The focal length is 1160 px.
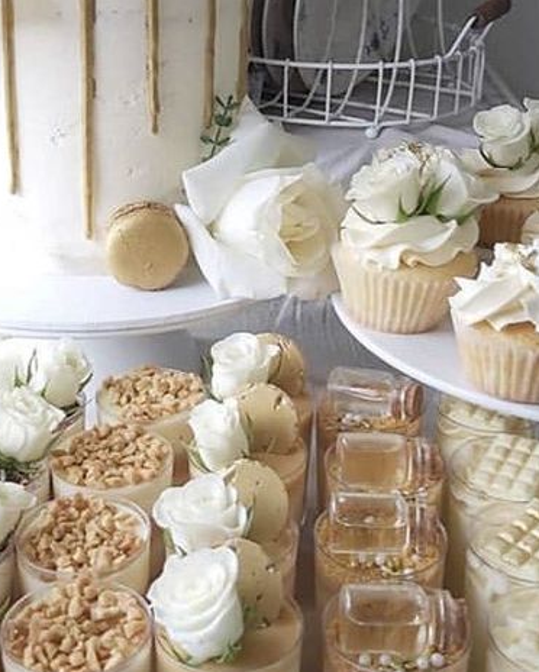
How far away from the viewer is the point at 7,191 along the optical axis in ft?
2.83

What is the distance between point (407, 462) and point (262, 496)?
0.13m

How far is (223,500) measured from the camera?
67 centimetres

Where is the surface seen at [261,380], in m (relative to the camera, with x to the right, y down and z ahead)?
(-0.01, 0.03, 0.83)

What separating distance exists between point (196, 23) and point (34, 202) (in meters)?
0.18

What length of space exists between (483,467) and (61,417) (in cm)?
28

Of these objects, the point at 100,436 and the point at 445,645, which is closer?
the point at 445,645

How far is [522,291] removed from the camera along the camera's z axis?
729 millimetres

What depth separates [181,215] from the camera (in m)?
0.85

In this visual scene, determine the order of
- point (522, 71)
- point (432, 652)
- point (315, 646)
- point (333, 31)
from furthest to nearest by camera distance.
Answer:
1. point (522, 71)
2. point (333, 31)
3. point (315, 646)
4. point (432, 652)

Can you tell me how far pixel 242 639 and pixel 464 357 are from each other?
24cm

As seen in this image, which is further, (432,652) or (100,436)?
(100,436)

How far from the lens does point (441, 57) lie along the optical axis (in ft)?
3.74

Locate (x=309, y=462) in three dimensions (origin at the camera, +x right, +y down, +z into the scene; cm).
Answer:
(3, 10, 91)

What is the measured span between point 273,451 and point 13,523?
0.19 meters

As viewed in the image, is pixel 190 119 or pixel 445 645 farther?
pixel 190 119

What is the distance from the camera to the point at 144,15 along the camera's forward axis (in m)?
0.80

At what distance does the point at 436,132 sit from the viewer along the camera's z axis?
3.76 ft

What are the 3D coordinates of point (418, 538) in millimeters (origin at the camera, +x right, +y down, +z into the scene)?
(89, 120, 717)

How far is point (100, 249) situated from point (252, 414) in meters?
0.19

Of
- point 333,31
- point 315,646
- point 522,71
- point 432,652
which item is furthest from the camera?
point 522,71

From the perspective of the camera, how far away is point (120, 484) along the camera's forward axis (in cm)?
75

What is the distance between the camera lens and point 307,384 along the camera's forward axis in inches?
37.8
